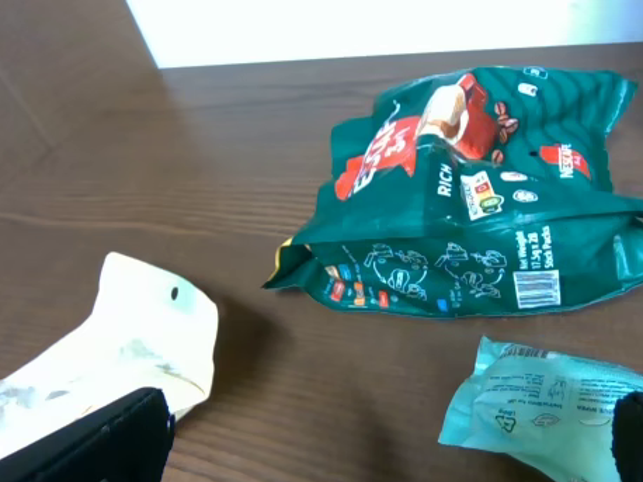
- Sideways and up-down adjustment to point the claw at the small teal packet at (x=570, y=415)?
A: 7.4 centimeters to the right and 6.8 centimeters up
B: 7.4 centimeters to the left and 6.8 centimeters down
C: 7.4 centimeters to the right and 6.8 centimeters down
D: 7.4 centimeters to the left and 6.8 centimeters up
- C
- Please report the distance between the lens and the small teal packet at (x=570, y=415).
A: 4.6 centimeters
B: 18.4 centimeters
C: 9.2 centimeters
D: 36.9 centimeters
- B
